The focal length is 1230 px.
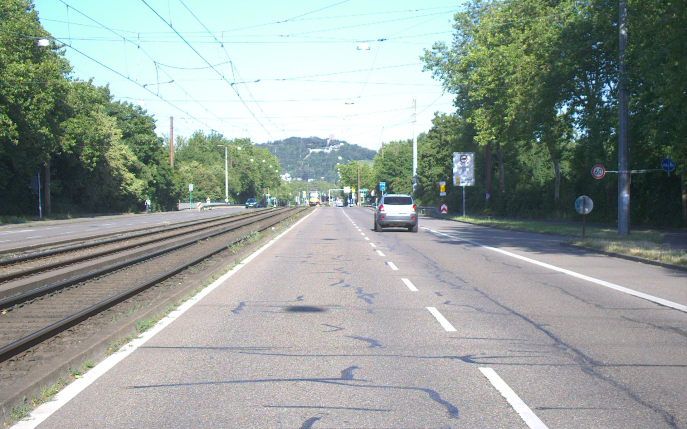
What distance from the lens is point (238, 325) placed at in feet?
46.7

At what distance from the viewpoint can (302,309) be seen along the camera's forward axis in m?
16.3

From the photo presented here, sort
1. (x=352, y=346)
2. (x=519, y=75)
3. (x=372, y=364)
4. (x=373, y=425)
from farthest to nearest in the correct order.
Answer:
(x=519, y=75)
(x=352, y=346)
(x=372, y=364)
(x=373, y=425)

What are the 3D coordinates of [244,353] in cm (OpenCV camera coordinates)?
(-93, 137, 1183)

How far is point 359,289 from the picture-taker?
1993 centimetres

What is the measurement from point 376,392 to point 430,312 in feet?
22.0

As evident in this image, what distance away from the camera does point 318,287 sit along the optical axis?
2019 cm

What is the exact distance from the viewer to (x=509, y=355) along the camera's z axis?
1185cm

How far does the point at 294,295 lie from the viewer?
18.5 meters

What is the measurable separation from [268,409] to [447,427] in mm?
1356

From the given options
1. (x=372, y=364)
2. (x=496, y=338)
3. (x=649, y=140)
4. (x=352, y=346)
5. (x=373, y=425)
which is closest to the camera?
(x=373, y=425)

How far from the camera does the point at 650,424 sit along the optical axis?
27.3 ft

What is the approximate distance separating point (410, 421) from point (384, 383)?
1.66 metres

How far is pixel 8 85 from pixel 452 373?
70341 millimetres

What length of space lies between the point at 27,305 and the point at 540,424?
1131cm

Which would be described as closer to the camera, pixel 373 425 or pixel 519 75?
pixel 373 425

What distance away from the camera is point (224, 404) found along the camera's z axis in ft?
29.5

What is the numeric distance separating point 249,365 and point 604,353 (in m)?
3.69

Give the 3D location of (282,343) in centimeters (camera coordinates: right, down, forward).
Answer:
(-60, 136, 1264)

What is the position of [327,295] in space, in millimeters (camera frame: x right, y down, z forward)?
(-202, 1287, 18596)

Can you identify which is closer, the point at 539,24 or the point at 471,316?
the point at 471,316

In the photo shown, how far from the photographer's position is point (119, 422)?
818 cm
